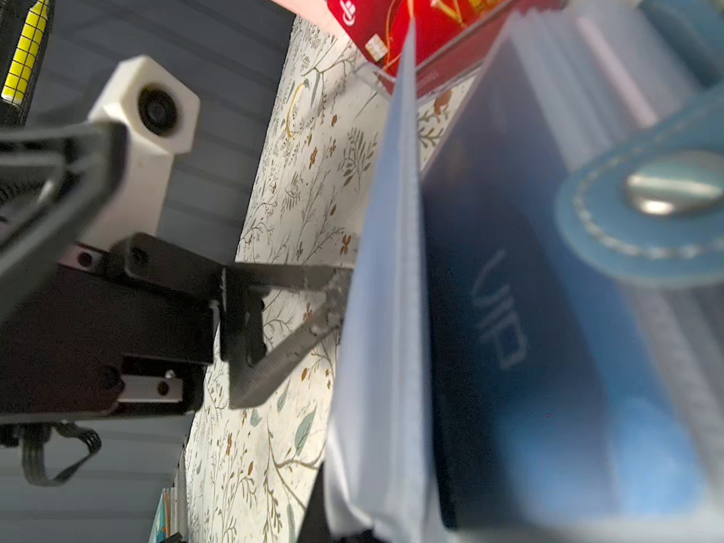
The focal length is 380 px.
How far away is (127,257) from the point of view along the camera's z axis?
148 mm

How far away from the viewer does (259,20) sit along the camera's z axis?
0.614 meters

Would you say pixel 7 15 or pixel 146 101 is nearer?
pixel 146 101

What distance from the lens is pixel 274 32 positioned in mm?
625

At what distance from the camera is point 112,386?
5.12 inches

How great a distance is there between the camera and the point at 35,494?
52.5 centimetres

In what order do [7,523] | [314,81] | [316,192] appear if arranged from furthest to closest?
[7,523] > [314,81] > [316,192]

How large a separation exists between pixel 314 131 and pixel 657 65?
287 mm

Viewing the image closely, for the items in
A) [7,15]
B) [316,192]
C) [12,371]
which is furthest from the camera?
[7,15]

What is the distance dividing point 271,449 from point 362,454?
0.640 feet

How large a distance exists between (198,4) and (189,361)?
2.013 ft

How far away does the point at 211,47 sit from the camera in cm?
58.4

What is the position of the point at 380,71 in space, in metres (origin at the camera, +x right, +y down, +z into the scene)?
(0.008, -0.084, 0.170)

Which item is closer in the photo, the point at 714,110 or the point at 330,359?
the point at 714,110

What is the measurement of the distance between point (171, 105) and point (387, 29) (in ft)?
0.337

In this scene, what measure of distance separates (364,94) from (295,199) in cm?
12.1

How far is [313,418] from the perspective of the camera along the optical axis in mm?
201

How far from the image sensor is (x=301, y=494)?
0.631 ft

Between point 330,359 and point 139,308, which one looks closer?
point 139,308

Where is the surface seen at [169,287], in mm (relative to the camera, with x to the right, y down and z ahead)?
(-84, 6, 162)

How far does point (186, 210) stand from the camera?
1.912ft

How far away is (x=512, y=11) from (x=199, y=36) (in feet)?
2.001

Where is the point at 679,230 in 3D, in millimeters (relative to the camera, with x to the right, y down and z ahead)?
(44, -5, 55)
